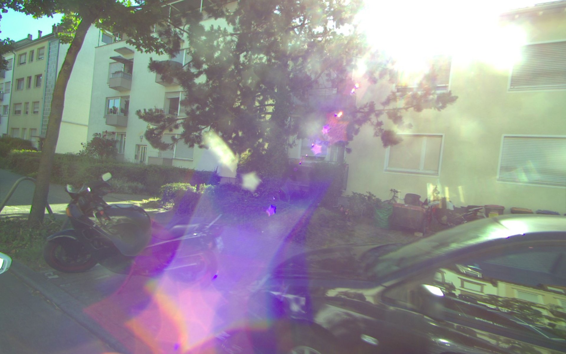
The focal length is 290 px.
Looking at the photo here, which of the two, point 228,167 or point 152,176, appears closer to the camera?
point 152,176

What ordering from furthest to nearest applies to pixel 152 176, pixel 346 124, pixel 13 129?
pixel 13 129 > pixel 152 176 > pixel 346 124

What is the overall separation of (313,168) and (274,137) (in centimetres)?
350

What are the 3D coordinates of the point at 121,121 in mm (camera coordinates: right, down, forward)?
(-12555, -4665, 22381)

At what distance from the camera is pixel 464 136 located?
11132mm

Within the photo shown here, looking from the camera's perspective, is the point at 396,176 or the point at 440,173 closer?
the point at 440,173

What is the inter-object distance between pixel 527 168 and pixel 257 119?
31.4 feet

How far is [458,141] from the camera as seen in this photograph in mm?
11249

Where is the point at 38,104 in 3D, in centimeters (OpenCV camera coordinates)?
(-2602, -822, 3079)

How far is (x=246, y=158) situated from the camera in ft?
44.0

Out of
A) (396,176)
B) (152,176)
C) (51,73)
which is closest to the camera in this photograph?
(396,176)

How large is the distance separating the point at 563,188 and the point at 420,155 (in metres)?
4.53

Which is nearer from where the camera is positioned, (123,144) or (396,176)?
(396,176)

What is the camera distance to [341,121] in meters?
7.29

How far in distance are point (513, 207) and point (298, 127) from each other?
819 centimetres

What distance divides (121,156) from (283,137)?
18.4 m

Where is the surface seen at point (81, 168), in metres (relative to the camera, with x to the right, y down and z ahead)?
(-8.64, -0.69, 12.39)

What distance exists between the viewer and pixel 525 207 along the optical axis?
10.1 metres

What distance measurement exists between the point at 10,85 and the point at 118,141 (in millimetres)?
24030

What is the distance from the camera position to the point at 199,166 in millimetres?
18538

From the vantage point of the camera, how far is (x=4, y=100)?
119 ft

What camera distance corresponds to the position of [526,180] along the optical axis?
33.6 feet

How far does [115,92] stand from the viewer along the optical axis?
24.0 m
